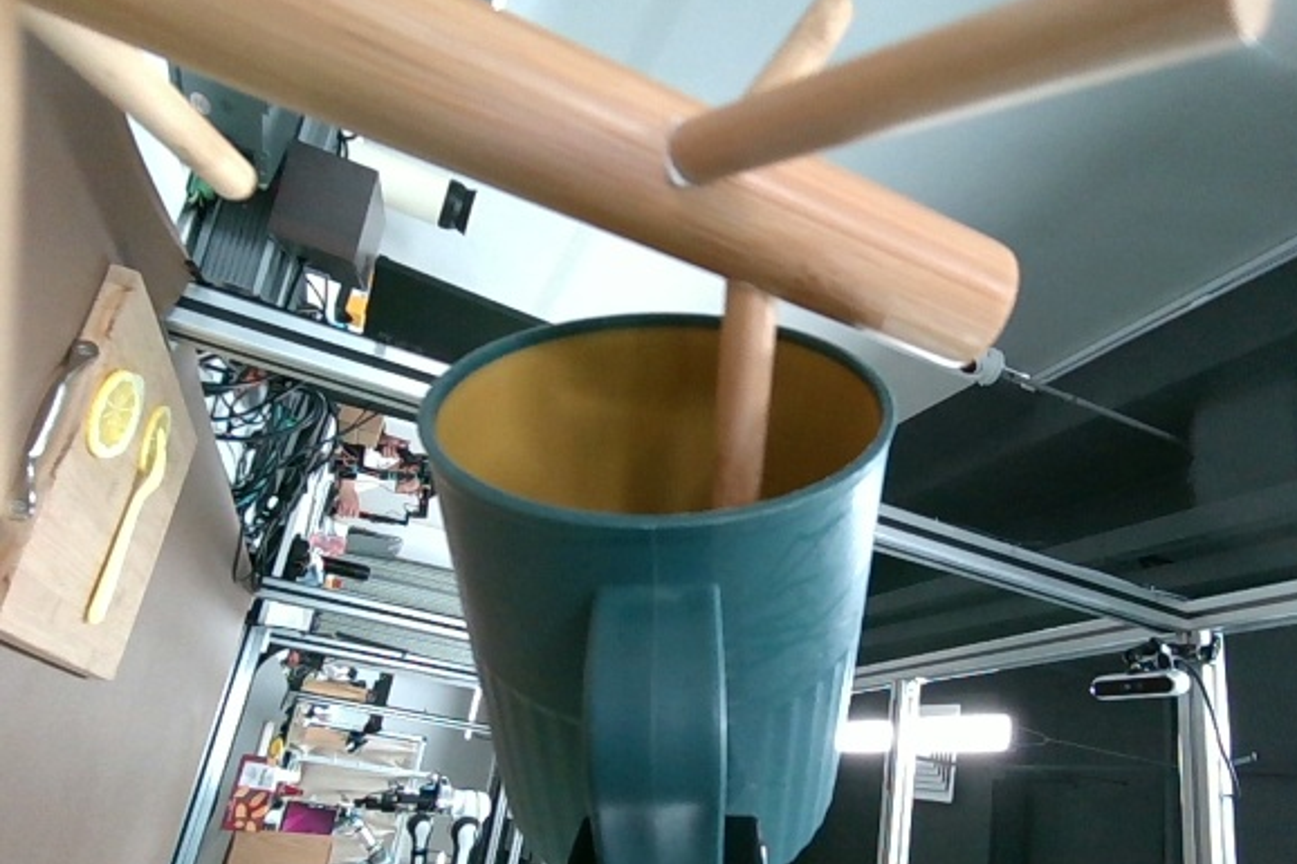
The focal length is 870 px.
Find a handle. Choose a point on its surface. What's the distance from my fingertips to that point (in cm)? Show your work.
Where the fingertips would meet: at (670, 863), depth ≈ 16.4 cm
Handle: at (656, 714), depth ≈ 10.8 cm
Ahead = object depth - fingertip depth = 10.8 - 16.4 = -5.6 cm
Right of the fingertips ≈ 0.2 cm
Down from the fingertips ≈ -4.0 cm
Distance = √(ahead² + right² + down²) = √((-5.6)² + 0.2² + (-4.0)²) = 6.9 cm
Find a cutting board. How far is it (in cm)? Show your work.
Position in the image: (52, 557)
Opposite edges: (39, 654), (156, 319)
Size in pixels = √((156 - 39)² + (654 - 319)²) = 355 px
Physical size ≈ 24.4 cm
Distance = focal length · physical size / size in pixels = 870 · 24.4 / 355 = 59.8 cm
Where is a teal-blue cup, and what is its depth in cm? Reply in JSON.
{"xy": [665, 642], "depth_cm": 11.3}
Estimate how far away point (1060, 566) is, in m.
1.052
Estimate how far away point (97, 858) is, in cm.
101.0
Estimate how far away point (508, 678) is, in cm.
14.0
